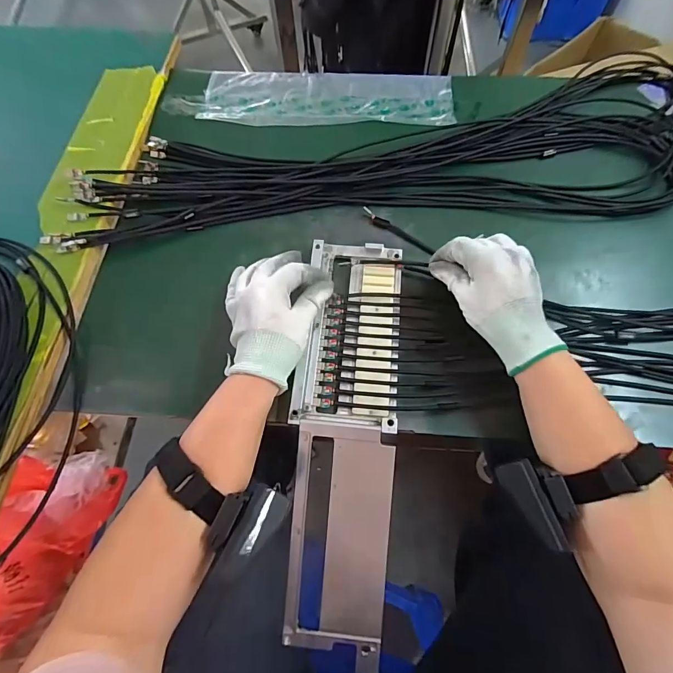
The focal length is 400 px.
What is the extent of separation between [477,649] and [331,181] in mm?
489

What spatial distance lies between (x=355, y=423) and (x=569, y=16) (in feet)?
7.277

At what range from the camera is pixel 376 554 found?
0.368 m

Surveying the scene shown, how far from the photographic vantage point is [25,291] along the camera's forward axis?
411mm

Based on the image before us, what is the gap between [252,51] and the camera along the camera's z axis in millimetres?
1862

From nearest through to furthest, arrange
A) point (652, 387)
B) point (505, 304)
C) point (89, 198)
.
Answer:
point (505, 304) < point (652, 387) < point (89, 198)

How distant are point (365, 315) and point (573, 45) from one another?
157.1cm

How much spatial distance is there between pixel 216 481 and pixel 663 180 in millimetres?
595

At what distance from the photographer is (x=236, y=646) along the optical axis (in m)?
0.360

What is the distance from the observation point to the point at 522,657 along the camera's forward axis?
336 millimetres

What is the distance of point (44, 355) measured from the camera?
0.398 metres

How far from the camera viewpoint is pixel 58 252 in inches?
17.08

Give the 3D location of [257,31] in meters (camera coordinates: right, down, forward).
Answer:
(-0.371, -1.429, 1.798)

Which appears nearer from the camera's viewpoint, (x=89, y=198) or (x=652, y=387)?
(x=652, y=387)

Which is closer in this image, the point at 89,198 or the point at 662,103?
the point at 89,198

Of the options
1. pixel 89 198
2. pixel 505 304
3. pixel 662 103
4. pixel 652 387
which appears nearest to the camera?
pixel 505 304

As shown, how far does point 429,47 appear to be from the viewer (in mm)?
670

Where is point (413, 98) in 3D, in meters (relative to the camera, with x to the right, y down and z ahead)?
(0.107, -0.331, 0.538)

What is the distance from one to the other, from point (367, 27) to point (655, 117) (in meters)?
0.454

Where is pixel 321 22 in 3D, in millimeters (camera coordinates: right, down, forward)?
(-27, -552, 675)

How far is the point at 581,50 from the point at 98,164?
1.632m

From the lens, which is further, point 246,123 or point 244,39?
point 244,39

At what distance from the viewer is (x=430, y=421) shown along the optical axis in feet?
1.242
